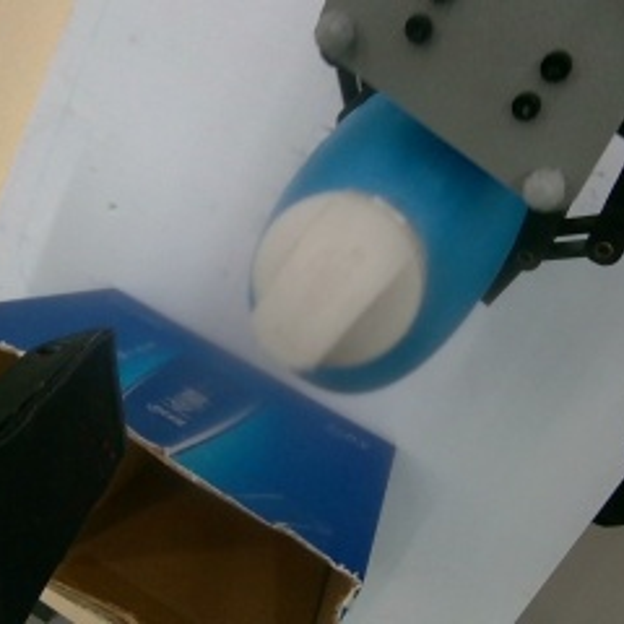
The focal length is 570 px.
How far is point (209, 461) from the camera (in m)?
0.28
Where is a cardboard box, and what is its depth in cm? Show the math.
Position in the image: (227, 536)
Opposite edges: (64, 593), (204, 343)
Span in pixels = √((204 - 64)² + (593 - 343)²) = 287 px
Actual span ≈ 17.4 cm
Depth = focal length · actual span / span in pixels = 570 · 17.4 / 287 = 34.6 cm
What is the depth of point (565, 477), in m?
0.39
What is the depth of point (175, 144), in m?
0.41
